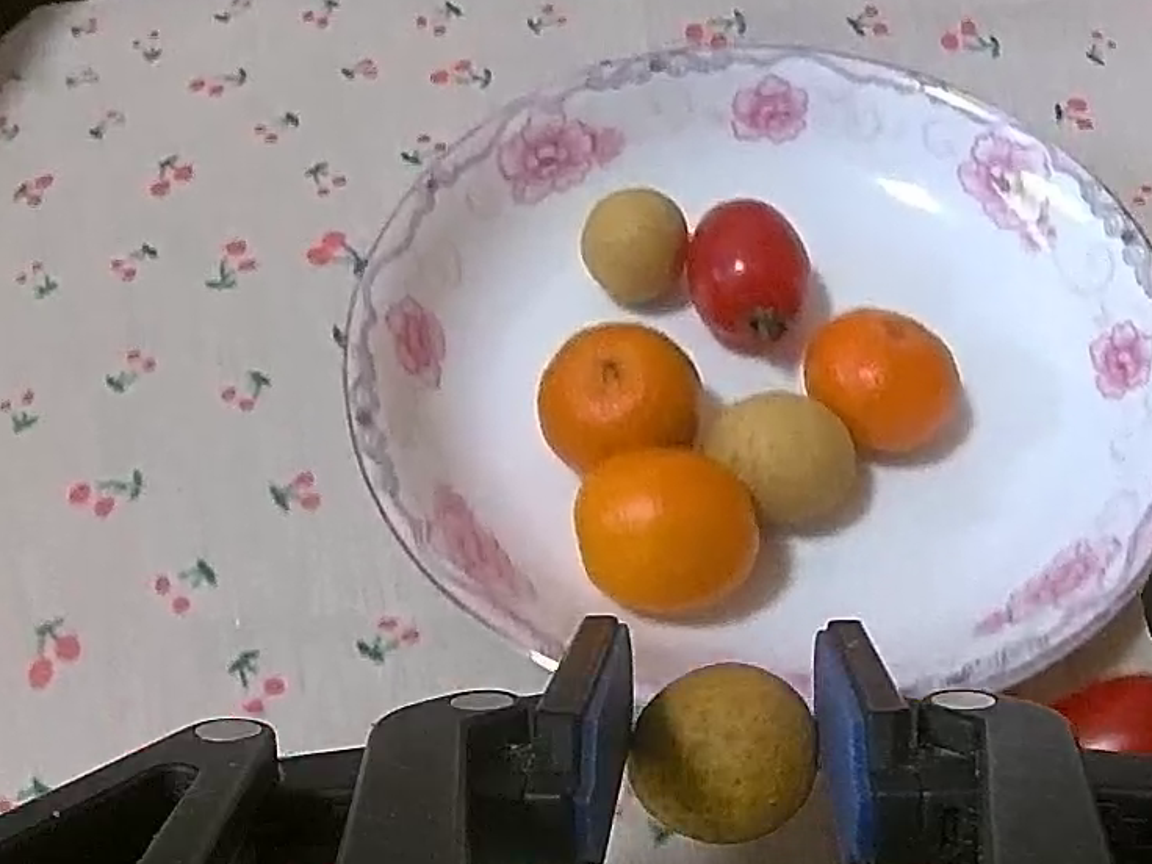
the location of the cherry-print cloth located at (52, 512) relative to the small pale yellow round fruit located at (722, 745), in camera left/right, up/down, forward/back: 16 centimeters left, 1 centimeter up and 10 centimeters forward
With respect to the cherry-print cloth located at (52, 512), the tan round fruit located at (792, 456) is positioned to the right in the frame.
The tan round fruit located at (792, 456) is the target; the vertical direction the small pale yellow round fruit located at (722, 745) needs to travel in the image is up.
